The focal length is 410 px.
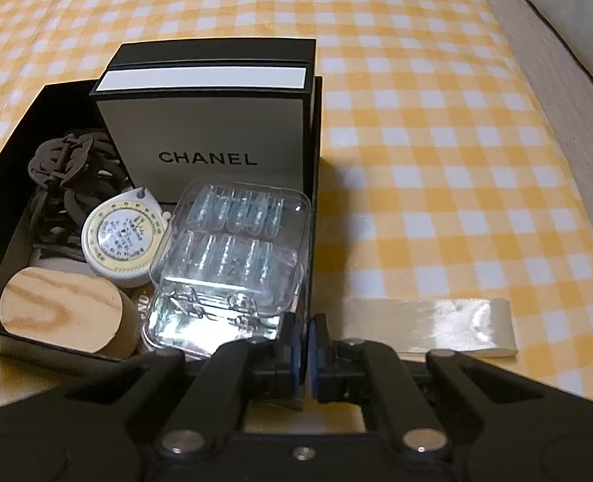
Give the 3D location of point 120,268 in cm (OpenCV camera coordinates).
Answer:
(-9.5, 1.6, 20.8)

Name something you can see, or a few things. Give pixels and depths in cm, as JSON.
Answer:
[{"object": "round tape measure", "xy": [121, 240], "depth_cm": 21.5}, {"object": "oval wooden block", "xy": [60, 312], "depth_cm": 19.3}, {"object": "glossy pale strip", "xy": [431, 326], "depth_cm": 21.5}, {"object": "white Chanel box", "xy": [204, 124], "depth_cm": 20.1}, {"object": "yellow checked cloth", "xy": [409, 112], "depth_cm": 30.5}]

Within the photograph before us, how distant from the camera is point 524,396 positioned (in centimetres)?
6.7

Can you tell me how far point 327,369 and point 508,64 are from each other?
384mm

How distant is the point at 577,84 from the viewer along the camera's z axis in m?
0.34

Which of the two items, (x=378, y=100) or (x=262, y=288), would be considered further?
(x=378, y=100)

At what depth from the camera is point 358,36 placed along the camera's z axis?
351 mm

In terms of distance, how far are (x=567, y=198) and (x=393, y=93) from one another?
16.5 centimetres

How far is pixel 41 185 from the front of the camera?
0.22 m

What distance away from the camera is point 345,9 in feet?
1.22

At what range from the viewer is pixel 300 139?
8.08 inches

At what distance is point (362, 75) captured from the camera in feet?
1.07

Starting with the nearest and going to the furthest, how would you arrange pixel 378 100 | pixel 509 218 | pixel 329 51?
pixel 509 218
pixel 378 100
pixel 329 51

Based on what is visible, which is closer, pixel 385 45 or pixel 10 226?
pixel 10 226

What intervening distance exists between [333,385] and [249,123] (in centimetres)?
14.3

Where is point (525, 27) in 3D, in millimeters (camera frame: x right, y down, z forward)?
(271, -249, 383)

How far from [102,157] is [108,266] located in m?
0.08

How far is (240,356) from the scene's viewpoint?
0.287 feet
